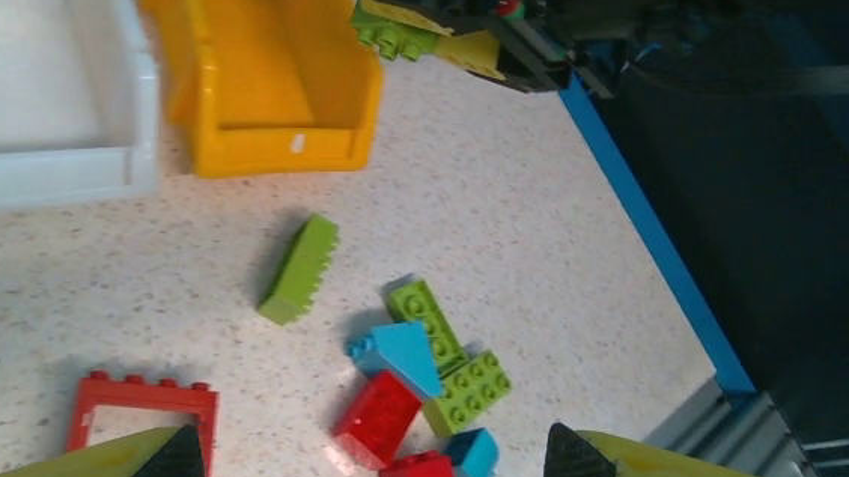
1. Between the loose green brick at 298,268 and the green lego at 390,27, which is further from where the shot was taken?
The loose green brick
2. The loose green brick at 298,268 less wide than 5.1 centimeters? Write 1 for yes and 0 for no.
1
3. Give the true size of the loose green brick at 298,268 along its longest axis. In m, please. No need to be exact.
0.07 meters
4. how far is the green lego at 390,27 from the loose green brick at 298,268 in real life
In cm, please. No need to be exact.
14 centimeters
